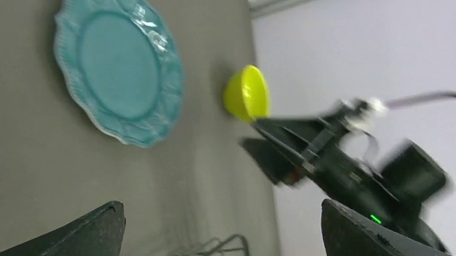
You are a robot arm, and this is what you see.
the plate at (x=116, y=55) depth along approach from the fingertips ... 29.6 centimeters
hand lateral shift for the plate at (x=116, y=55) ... left by 13.2 centimeters
